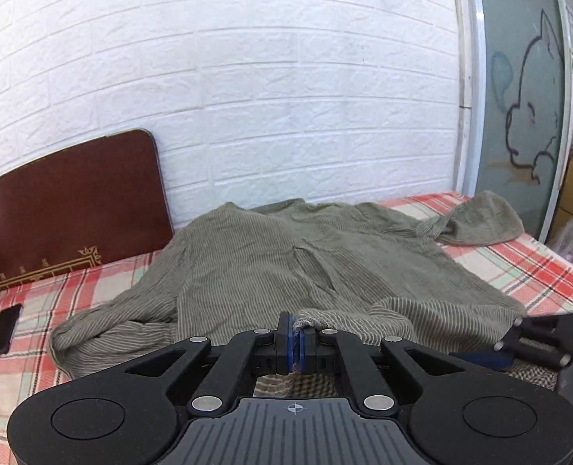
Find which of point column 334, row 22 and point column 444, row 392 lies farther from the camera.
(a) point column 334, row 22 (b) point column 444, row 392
(a)
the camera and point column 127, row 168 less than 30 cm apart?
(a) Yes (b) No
(b)
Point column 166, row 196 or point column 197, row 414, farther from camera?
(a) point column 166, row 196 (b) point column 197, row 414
(a)
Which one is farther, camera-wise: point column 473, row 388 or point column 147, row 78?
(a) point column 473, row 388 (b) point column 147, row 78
(b)
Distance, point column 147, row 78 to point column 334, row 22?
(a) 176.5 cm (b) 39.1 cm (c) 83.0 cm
(b)
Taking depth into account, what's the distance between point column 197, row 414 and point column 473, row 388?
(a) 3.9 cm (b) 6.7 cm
(b)
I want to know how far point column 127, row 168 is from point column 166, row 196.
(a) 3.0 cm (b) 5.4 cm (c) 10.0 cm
(c)
